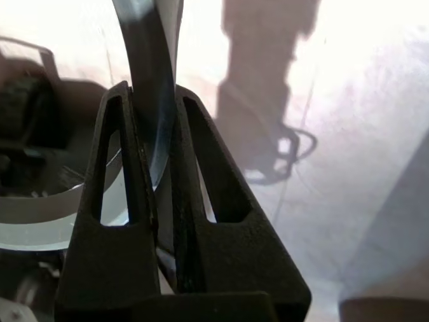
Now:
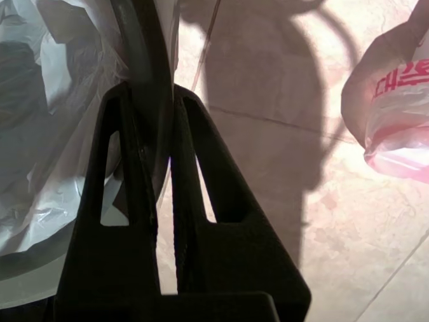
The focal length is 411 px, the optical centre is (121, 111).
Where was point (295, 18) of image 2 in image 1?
out of view
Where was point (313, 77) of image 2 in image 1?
out of view
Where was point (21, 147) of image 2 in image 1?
out of view
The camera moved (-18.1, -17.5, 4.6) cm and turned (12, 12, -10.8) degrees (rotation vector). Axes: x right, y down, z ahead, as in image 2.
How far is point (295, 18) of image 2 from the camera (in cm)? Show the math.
Same point in image 1: out of view, so can't triangulate
Depth ≈ 36.5 cm
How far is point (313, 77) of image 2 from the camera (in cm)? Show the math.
Same point in image 1: out of view, so can't triangulate
Depth ≈ 39.0 cm
